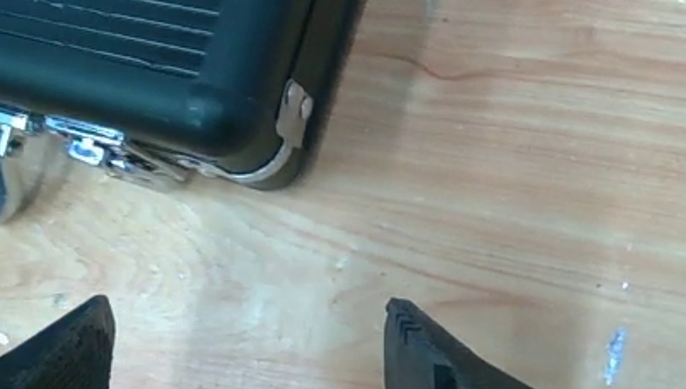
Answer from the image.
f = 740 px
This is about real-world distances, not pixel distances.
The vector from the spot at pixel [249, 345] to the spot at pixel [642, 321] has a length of 0.11 metres.
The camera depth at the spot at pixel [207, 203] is 0.23 metres.
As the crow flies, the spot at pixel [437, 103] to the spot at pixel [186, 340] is 0.10 metres.
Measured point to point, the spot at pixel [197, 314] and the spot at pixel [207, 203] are 0.04 metres apart.
